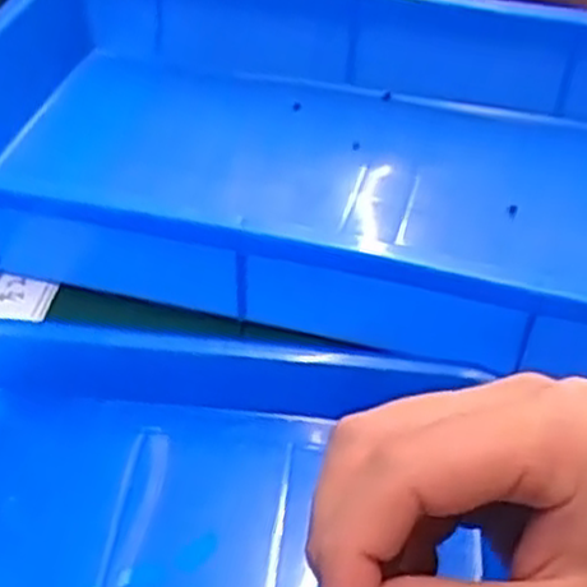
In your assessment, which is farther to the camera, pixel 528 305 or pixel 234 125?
pixel 234 125

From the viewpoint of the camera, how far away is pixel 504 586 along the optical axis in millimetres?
218

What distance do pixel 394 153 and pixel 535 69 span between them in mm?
86

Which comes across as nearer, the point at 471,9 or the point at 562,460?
the point at 562,460

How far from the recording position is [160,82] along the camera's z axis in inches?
22.98

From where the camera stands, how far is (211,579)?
1.077ft

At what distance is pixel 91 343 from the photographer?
0.388m

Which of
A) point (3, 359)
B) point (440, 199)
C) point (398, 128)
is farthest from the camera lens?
point (398, 128)

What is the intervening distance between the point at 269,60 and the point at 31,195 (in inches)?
8.75

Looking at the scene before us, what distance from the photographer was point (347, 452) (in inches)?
8.86

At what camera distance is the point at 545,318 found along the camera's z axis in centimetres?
37.2

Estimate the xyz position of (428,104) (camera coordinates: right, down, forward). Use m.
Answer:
(0.078, -0.109, 0.575)

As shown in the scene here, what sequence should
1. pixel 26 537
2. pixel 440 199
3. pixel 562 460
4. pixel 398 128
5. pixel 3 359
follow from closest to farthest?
pixel 562 460
pixel 26 537
pixel 3 359
pixel 440 199
pixel 398 128

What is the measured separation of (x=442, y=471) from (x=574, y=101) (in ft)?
1.281

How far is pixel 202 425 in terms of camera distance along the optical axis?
388 millimetres

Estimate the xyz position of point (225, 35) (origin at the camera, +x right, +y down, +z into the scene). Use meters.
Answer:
(-0.041, -0.150, 0.580)

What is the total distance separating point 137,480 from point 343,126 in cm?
27.4

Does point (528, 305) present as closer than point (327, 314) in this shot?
Yes

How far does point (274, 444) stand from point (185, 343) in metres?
0.056

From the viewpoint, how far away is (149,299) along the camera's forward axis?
0.441 m

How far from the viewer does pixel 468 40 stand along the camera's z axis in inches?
21.11

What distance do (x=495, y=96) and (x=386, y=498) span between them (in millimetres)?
393

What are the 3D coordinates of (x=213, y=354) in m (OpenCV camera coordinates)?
(-0.033, 0.025, 0.388)
